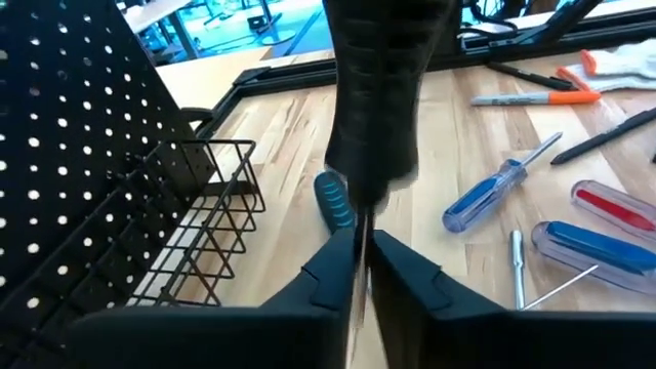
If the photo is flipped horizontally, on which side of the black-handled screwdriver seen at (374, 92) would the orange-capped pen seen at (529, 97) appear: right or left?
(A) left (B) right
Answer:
(A) left
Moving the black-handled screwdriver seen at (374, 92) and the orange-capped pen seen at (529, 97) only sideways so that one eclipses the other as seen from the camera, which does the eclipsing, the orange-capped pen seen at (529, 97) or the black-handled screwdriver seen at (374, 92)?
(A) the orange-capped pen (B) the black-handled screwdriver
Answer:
(B) the black-handled screwdriver
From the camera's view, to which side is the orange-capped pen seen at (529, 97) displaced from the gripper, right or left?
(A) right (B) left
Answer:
(A) right
